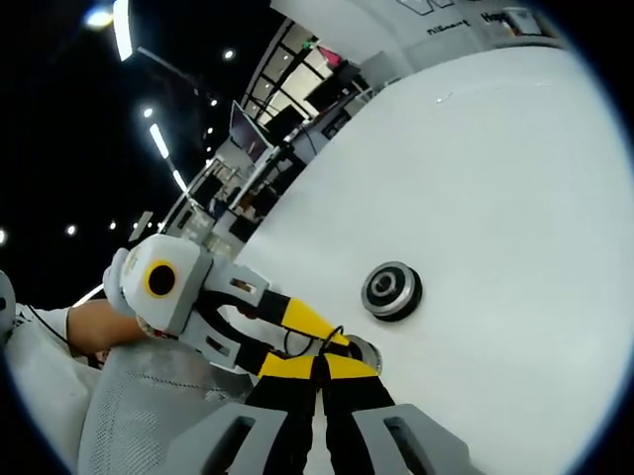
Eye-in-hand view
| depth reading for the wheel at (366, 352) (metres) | 0.123 |
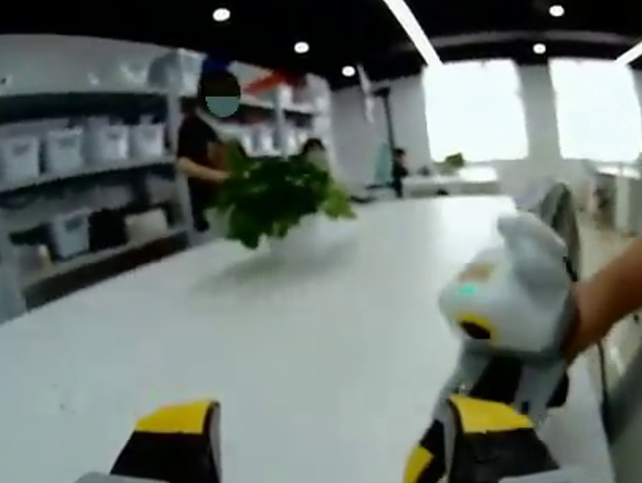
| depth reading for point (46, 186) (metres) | 1.790 |
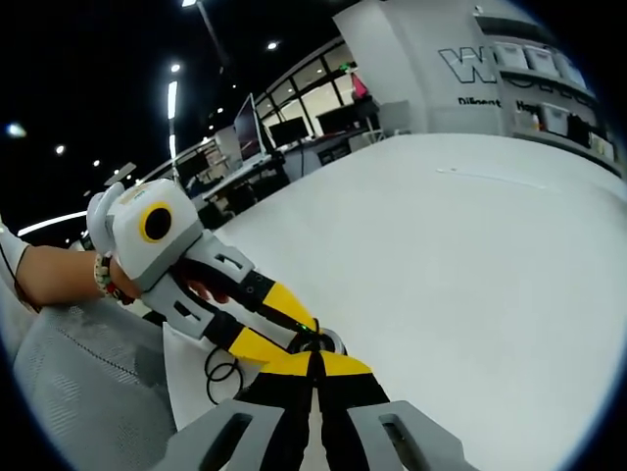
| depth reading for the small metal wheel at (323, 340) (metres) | 0.135 |
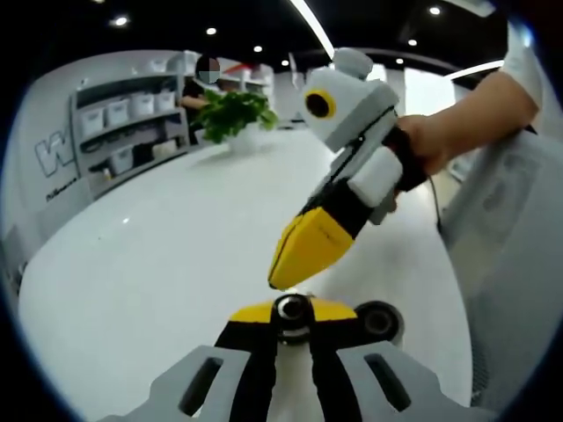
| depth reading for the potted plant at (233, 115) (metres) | 0.619 |
